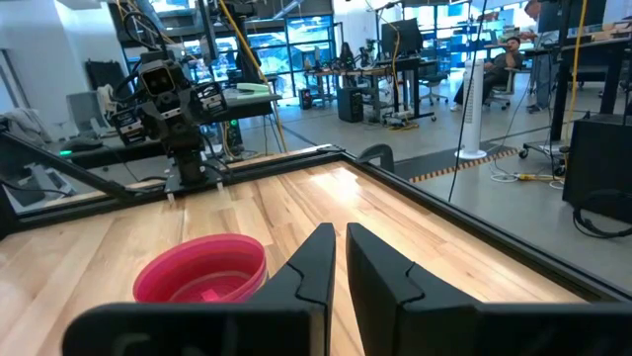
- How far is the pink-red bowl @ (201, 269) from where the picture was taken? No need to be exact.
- Its depth is about 346 mm.
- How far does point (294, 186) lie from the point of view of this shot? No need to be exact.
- It's roughly 699 mm from the lens.
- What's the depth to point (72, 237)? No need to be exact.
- About 577 mm.
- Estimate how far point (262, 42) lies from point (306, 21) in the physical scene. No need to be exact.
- It's about 763 mm.
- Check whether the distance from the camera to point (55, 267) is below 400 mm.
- no
